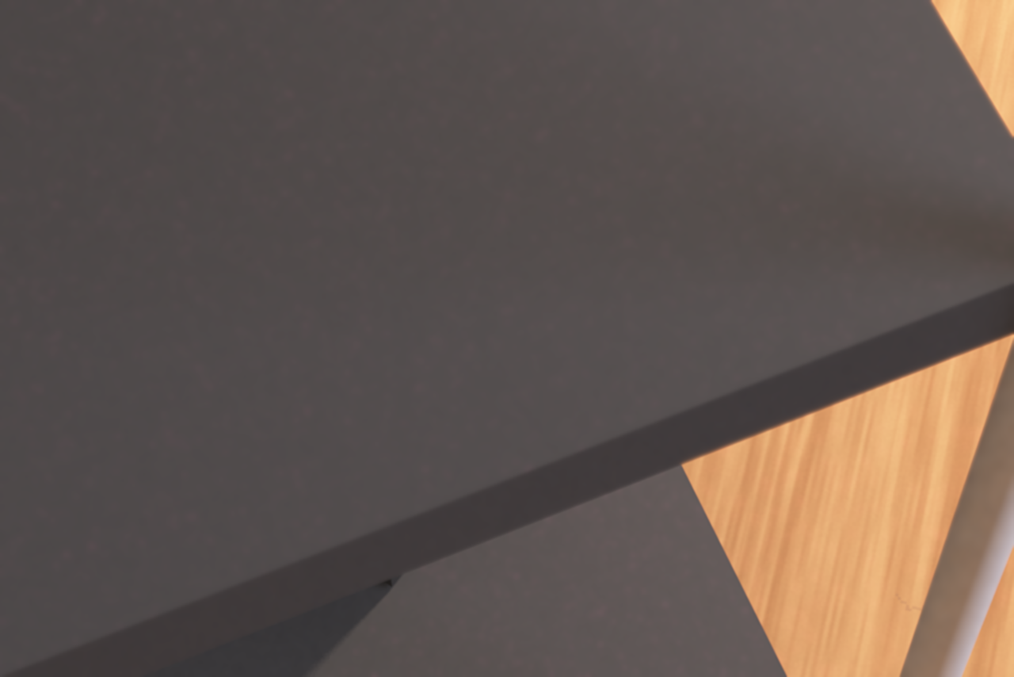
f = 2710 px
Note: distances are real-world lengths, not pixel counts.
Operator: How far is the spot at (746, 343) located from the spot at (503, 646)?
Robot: 24.3 centimeters
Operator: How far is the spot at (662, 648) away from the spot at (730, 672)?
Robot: 1.5 centimeters
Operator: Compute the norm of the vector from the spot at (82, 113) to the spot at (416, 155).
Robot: 4.2 centimeters
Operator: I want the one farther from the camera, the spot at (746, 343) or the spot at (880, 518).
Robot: the spot at (880, 518)
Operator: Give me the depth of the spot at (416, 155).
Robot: 33.3 centimeters
